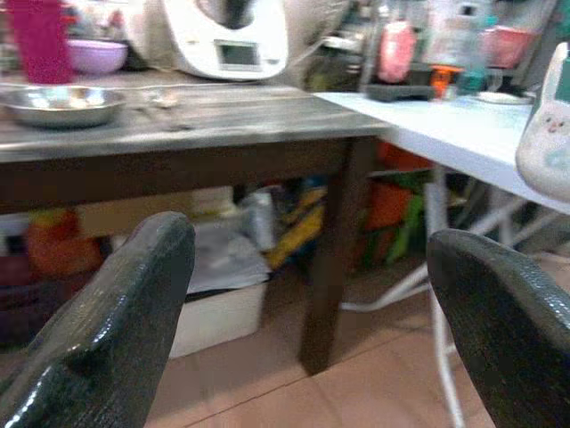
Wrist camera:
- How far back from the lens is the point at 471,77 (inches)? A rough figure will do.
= 44
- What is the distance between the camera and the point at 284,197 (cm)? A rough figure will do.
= 116
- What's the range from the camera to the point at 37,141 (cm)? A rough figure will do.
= 44
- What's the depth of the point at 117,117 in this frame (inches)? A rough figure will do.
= 22
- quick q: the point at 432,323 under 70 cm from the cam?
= No.
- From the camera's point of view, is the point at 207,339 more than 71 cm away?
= Yes.
